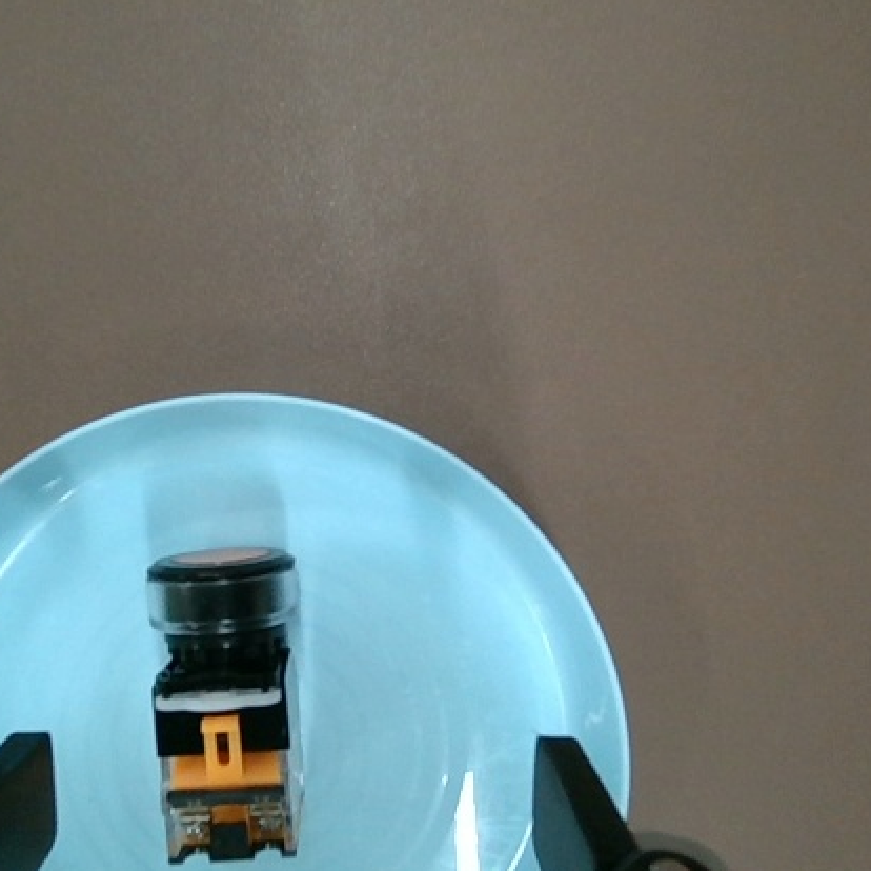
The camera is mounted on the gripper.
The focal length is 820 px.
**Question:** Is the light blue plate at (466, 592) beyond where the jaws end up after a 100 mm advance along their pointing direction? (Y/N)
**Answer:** N

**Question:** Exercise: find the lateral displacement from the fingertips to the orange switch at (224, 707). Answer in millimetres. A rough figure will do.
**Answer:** Around 16 mm to the left.

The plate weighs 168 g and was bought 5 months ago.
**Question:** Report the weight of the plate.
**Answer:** The plate weighs 168 g.

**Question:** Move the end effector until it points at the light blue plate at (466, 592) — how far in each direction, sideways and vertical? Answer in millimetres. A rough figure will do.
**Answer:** 41 mm to the right and 28 mm up should do it.

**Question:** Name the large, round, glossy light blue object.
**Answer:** A plate.

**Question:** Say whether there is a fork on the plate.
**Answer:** No, there is no fork on the plate.

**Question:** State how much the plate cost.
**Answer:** Can't tell from the photo.

